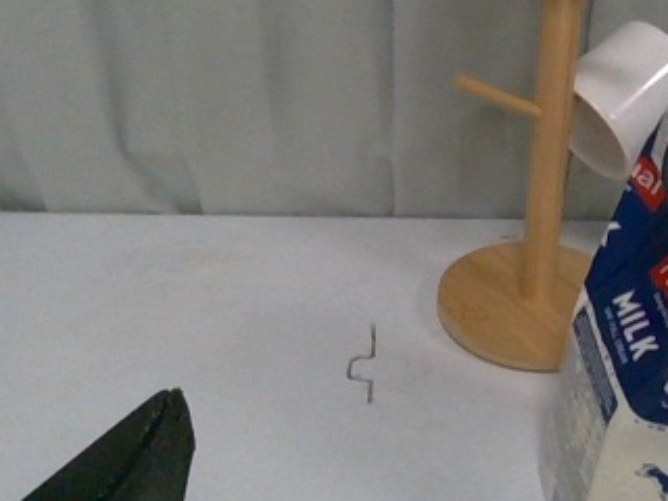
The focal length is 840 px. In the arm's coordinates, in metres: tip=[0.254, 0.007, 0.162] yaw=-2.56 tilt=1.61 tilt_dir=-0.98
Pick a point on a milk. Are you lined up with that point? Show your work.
Milk: pixel (660, 360)
Going straight down, the gripper lands: below the image
Offset right in the image ≈ 0.078 m
Offset up in the image ≈ 0.172 m
Image right, in the arm's axes = (cos(yaw), sin(yaw)) = (cos(-2.56), sin(-2.56)) = (-0.836, -0.549)
Image up, in the arm's axes = (-sin(yaw), cos(yaw)) = (0.549, -0.836)
Move = offset right · image right + offset up · image up = 0.078 · (-0.836, -0.549) + 0.172 · (0.549, -0.836) = (0.029, -0.187) m
New position = tip + move = (0.254, 0.007) + (0.029, -0.187) = (0.283, -0.180) m
Distance to move = √(0.029² + (-0.187)²) = 0.189 m
Lined up (within 0.02 m)? 0.189 ≥ 0.02, so no
